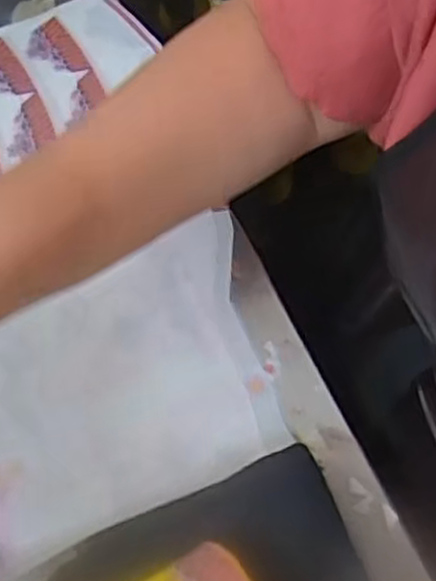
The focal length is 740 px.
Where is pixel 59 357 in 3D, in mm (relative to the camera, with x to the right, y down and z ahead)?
(-94, 38, 454)

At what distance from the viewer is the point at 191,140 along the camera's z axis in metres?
0.359

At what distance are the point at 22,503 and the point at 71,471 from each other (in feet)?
0.097

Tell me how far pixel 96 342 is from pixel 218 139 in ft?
0.509

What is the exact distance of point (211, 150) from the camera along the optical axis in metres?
0.371

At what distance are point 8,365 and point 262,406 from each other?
15.0 centimetres

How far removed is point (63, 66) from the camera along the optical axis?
1.755 feet

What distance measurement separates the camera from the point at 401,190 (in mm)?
318

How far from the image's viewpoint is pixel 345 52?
318mm

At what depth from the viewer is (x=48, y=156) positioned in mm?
317

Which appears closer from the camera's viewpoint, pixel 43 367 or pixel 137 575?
pixel 137 575

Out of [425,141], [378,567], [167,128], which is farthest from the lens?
[378,567]

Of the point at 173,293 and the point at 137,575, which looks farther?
the point at 173,293

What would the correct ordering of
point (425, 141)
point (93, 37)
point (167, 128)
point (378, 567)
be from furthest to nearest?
point (93, 37)
point (378, 567)
point (167, 128)
point (425, 141)

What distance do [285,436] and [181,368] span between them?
2.82 inches

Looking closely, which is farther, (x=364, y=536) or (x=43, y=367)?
(x=43, y=367)

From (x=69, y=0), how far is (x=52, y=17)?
0.071 feet

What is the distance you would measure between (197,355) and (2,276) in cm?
17.4

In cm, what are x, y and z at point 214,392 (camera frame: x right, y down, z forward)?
(-0.2, 5.7, 44.7)

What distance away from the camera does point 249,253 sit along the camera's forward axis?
46.3 cm

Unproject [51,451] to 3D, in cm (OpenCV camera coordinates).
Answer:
(-9.4, 8.8, 44.1)

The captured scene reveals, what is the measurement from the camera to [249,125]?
37.7 centimetres

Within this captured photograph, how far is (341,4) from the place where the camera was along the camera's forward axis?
0.996 feet
